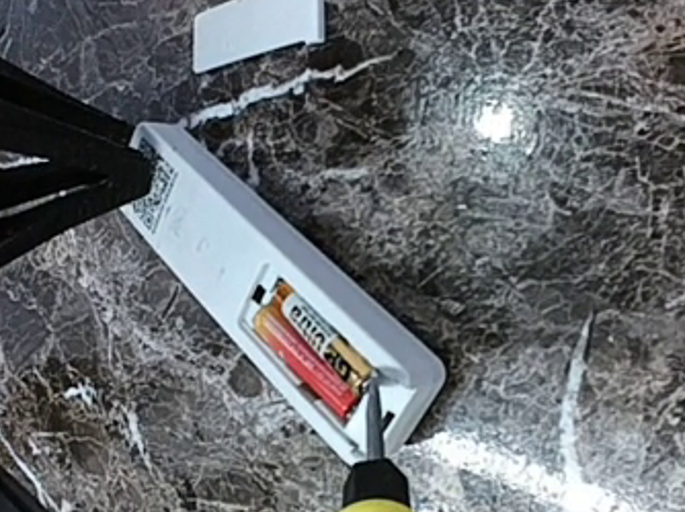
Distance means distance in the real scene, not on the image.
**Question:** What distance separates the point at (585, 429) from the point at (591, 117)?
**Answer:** 7.9 centimetres

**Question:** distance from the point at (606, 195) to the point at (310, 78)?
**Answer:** 10.5 centimetres

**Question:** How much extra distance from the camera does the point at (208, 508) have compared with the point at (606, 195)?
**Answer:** 9.6 centimetres

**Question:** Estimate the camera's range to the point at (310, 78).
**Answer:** 22.4 centimetres

